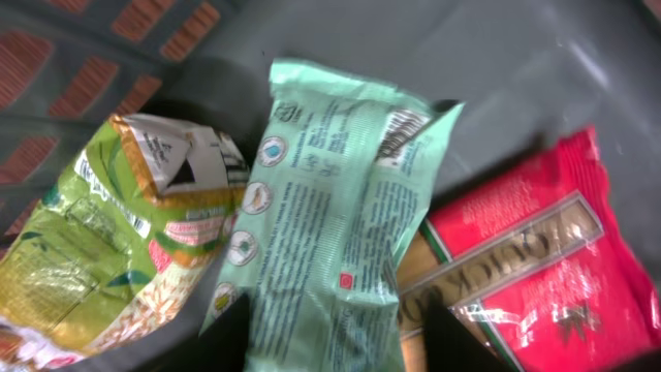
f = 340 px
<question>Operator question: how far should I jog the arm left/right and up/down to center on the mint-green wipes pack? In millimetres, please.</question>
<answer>Right: 7 millimeters and up: 39 millimeters</answer>
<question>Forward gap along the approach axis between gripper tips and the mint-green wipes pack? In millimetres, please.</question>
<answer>21 millimeters</answer>
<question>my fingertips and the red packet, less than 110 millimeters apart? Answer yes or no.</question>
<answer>Yes</answer>
